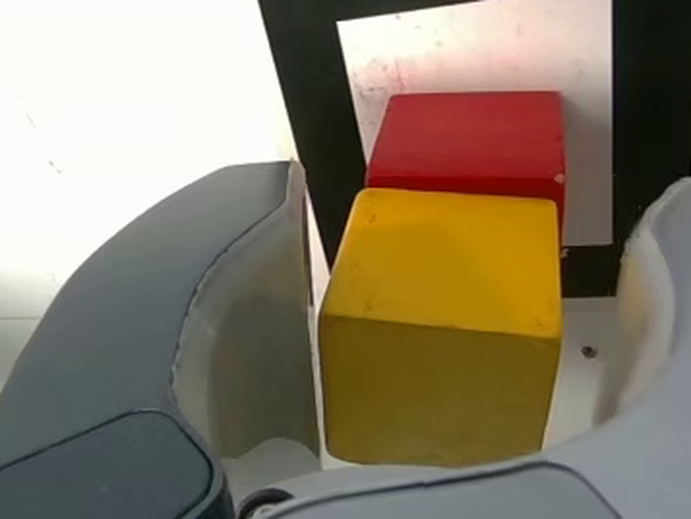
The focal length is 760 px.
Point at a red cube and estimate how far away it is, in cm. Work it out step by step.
Position in the image: (444, 142)
Opposite edges: (384, 123), (564, 160)
Size in the image = √((564 - 384)² + (160 - 123)²) = 184 px
Physical size ≈ 4.2 cm
Depth = focal length · physical size / size in the image = 760 · 4.2 / 184 = 17.3 cm
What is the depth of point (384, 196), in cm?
15.2
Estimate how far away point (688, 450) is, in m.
0.06
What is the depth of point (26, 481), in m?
0.07
